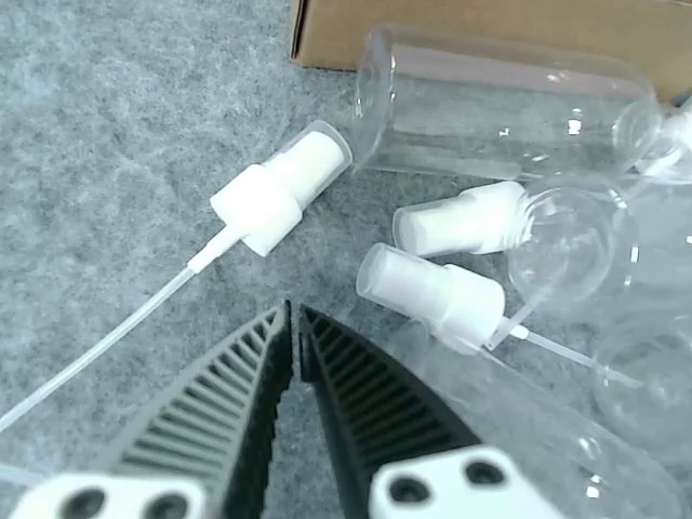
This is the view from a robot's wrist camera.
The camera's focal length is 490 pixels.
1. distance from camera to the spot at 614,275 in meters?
Approximately 0.177 m.
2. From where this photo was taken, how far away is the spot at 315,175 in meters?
Approximately 0.158 m.
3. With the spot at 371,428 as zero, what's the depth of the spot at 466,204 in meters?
Approximately 0.075 m.
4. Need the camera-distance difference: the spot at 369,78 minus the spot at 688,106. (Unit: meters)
Approximately -0.027 m.
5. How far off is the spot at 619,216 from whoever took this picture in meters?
Approximately 0.180 m.
